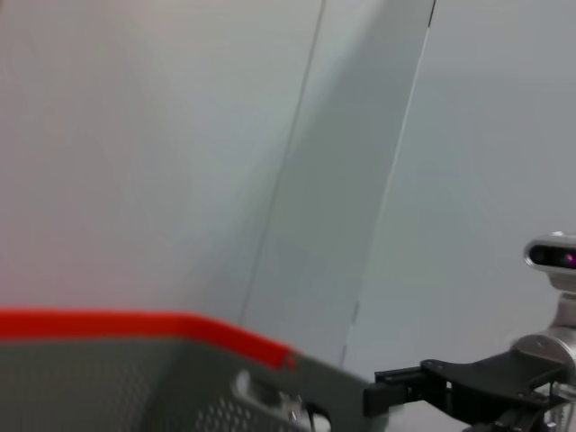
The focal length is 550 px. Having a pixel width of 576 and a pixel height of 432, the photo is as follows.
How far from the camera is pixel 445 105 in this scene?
0.997 m

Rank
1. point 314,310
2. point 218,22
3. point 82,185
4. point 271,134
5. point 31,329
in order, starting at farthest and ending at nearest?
point 314,310
point 271,134
point 218,22
point 82,185
point 31,329

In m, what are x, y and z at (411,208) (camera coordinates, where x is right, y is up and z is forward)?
(0.235, 0.021, 0.999)

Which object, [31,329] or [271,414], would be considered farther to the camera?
[271,414]

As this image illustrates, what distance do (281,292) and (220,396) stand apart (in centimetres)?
26.7

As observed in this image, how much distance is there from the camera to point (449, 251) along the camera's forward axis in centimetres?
95.0

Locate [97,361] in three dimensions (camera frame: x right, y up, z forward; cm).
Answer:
(-16.3, -12.5, 48.7)

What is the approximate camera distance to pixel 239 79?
63.7 cm

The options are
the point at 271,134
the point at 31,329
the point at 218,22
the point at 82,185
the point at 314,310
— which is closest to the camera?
the point at 31,329

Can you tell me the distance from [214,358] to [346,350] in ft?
1.678

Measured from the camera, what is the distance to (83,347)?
47.3 centimetres

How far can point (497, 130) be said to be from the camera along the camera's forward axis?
943 millimetres

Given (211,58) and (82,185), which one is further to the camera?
(211,58)

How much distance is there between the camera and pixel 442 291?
3.102 ft

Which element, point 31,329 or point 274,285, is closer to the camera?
point 31,329

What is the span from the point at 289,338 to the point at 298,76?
0.389 m

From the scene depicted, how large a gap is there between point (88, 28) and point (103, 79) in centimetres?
4.4

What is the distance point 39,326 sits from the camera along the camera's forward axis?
1.437ft

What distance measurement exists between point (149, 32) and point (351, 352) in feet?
2.286

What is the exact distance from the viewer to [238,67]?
63.3 cm

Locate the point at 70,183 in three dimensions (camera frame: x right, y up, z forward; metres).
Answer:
(-0.186, 0.032, 0.485)

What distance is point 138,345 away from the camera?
1.700 ft

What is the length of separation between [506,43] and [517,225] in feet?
1.053
